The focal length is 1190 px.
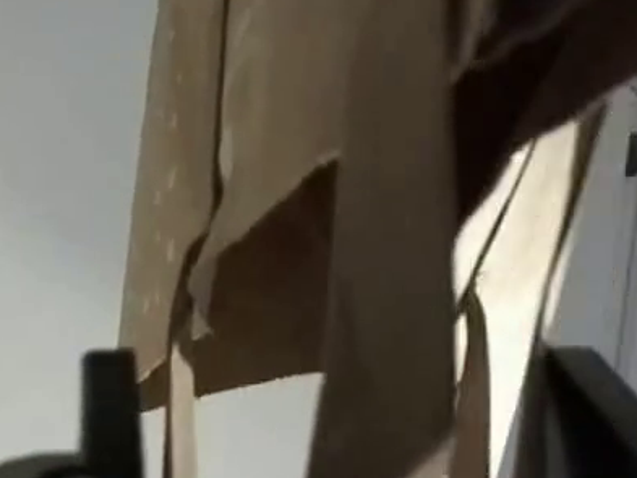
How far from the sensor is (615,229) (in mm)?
2036

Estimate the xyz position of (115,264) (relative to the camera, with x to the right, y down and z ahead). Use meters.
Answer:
(-0.111, 0.014, 0.640)

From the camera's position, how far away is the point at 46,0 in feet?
1.950

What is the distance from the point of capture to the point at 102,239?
24.88 inches

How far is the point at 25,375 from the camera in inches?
22.71

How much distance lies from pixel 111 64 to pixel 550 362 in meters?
0.508

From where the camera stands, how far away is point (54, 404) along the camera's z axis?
0.596 m

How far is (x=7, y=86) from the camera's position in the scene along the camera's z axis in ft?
1.864

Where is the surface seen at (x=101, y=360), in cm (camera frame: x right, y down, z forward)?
(-2.9, 1.6, 15.8)

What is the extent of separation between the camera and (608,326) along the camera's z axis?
1.953 meters

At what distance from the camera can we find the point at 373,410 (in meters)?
0.141

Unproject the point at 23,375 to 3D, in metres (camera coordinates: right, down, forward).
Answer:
(-0.146, 0.068, 0.574)

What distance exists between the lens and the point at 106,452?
0.430ft
